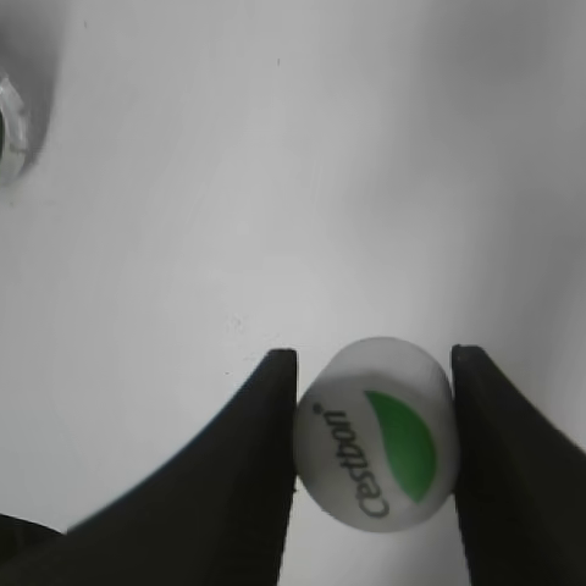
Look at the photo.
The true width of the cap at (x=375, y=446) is 29 mm.
